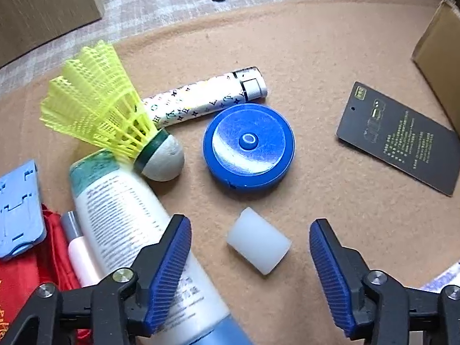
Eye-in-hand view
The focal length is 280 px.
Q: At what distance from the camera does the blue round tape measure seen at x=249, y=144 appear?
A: 5.9 inches
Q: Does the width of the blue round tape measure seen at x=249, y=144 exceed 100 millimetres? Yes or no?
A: No
